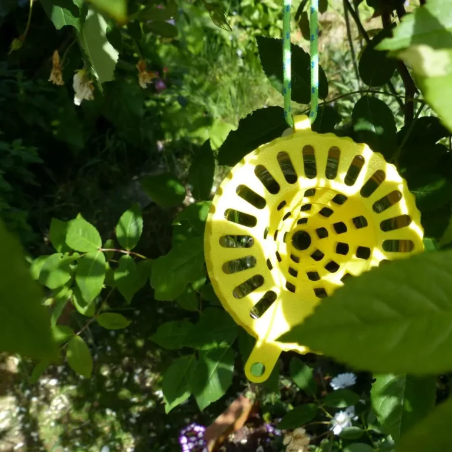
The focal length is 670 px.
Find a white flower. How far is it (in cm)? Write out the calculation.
Position in the image: (82, 87)
Endpoints: (80, 104), (81, 69)
Size in the image = √((81 − 80)² + (104 − 69)²) = 35 px
Real size ≈ 2.2 cm
Depth = focal length × real size / size in the image = 670 × 2.2 / 35 = 42.1 cm
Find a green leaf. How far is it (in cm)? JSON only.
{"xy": [430, 312], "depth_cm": 19.7}
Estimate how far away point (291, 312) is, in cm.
30.0
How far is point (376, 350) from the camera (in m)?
0.193
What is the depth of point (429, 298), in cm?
19.7
